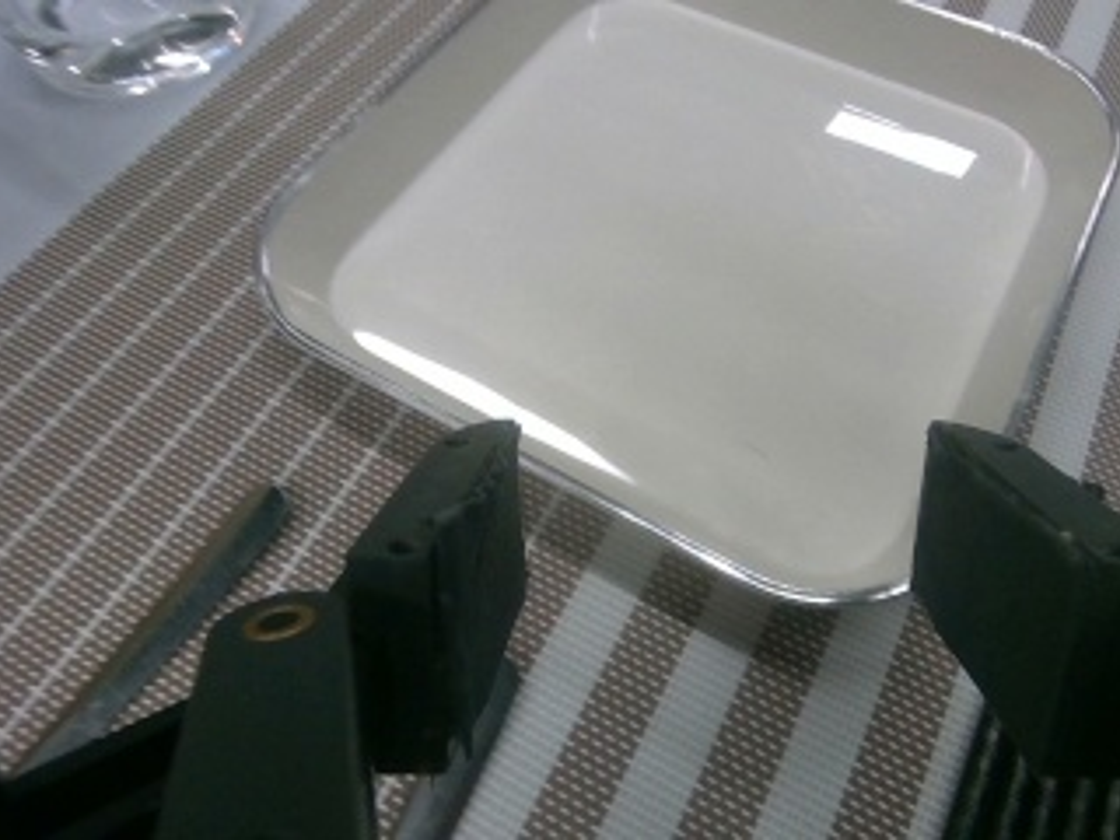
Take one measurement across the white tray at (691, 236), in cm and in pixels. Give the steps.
True size ≈ 16.4 cm
Edges: (425, 64), (1026, 387)
Size in pixels = √((1026 - 425)² + (387 - 64)²) = 682 px
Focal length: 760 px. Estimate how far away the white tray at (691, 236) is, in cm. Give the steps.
Depth = focal length × true size / size in pixels = 760 × 16.4 / 682 = 18.3 cm
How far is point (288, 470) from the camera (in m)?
0.151
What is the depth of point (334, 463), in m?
0.153
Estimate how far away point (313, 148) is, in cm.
19.1
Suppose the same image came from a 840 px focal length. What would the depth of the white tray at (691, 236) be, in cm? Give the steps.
Depth = focal length × true size / size in pixels = 840 × 16.4 / 682 = 20.2 cm
